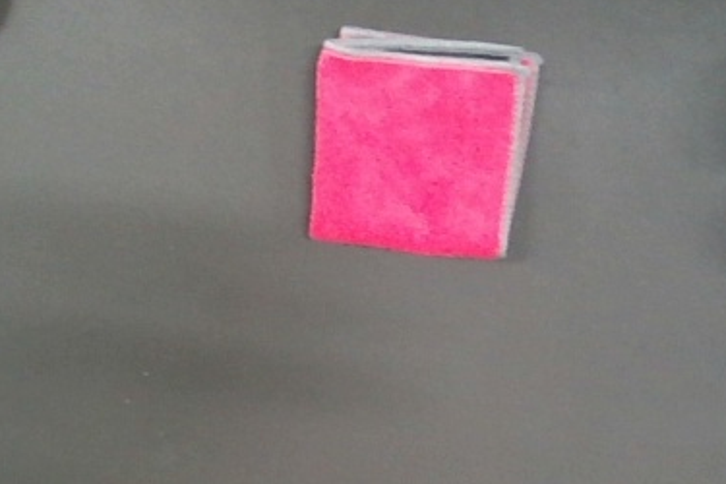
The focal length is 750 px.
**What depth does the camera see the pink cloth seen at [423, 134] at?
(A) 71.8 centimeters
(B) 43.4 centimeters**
B

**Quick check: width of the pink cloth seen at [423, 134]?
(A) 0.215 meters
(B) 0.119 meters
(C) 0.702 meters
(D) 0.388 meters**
B

